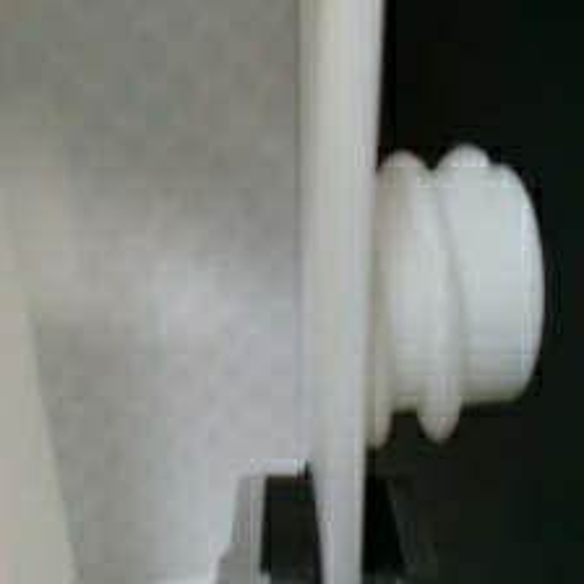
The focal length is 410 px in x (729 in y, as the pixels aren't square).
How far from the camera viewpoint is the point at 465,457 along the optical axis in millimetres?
115

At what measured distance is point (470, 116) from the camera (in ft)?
0.300

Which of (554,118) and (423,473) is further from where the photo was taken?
(423,473)

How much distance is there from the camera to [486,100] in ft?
0.298

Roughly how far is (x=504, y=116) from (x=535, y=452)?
0.058 m

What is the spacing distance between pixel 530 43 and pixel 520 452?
0.208 ft

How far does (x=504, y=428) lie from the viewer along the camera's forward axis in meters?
0.114

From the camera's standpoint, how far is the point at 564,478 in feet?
0.395

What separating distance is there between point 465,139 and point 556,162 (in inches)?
0.91

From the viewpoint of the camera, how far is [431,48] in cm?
8.7

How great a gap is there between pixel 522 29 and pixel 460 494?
71mm

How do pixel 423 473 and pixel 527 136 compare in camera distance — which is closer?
pixel 527 136

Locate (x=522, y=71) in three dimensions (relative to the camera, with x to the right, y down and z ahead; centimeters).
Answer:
(4.9, -2.7, 9.0)

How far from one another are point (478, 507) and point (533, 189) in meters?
0.054

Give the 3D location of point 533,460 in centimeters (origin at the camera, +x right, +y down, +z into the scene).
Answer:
(6.7, 2.8, 11.8)

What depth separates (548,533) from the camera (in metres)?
0.125

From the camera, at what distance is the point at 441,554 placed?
0.402 ft

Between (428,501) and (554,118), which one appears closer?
(554,118)

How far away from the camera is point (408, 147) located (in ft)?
0.302

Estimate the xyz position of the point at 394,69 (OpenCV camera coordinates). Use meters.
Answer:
(0.021, -0.026, 0.088)
